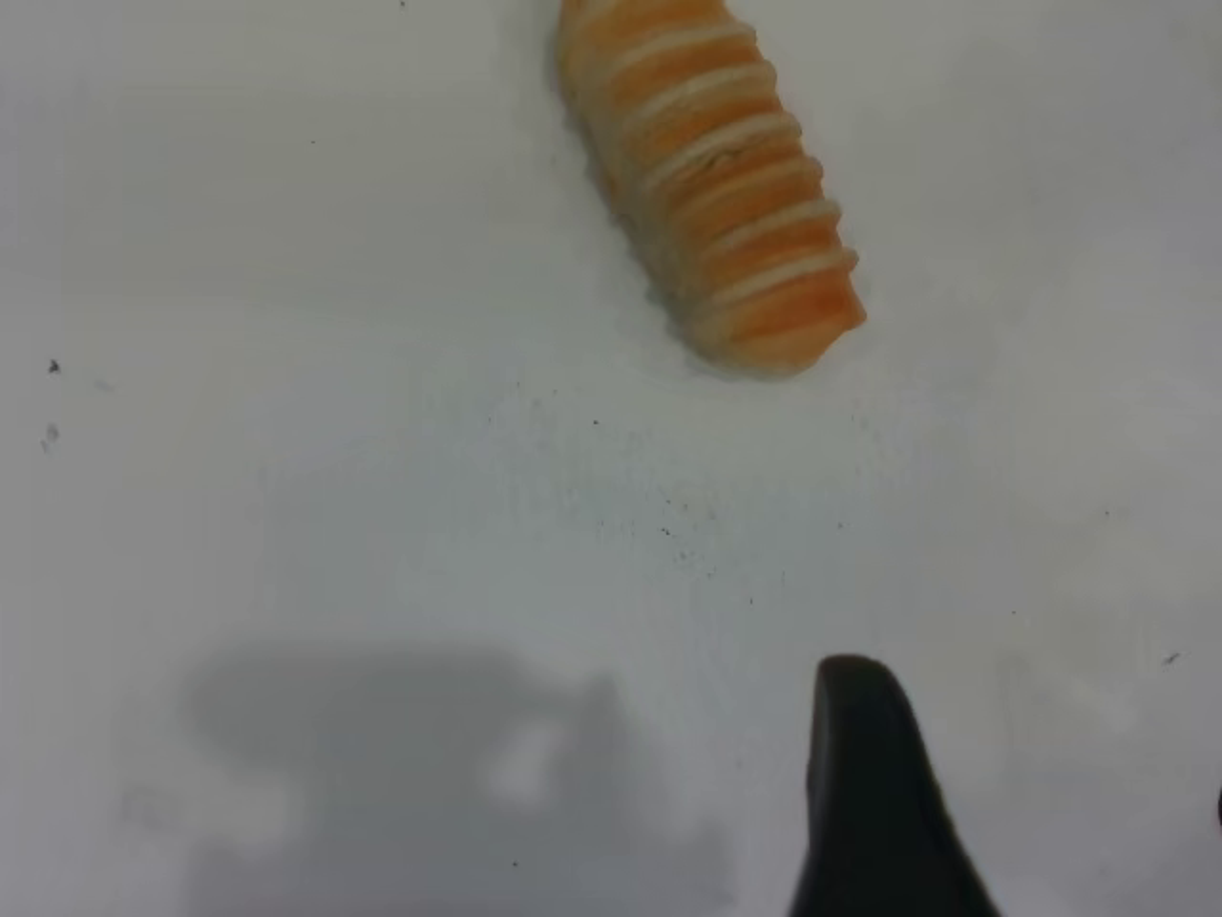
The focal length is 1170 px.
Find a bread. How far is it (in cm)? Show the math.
Pixel: (669, 85)
Opposite edges: (620, 215), (798, 128)
Span in pixels = √((798 - 620)² + (215 - 128)²) = 198 px
Physical span ≈ 6.3 cm
Distance = focal length × physical span / span in pixels = 1170 × 6.3 / 198 = 37.2 cm
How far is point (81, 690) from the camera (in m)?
0.34
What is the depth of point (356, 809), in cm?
34.3
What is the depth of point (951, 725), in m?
0.38
